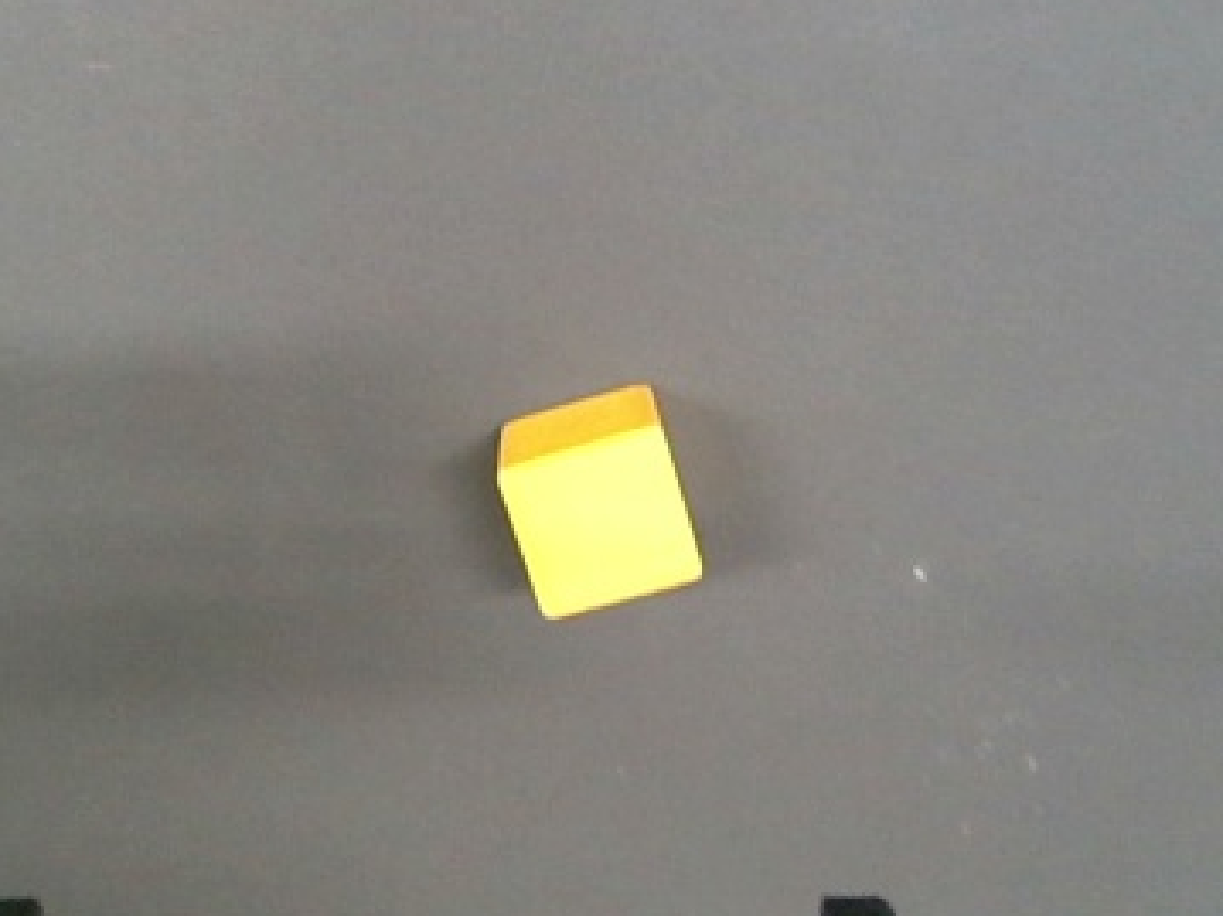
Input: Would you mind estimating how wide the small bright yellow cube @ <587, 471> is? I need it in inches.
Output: Something like 1.9 in.
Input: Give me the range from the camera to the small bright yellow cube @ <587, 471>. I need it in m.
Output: Roughly 0.382 m from the viewpoint.
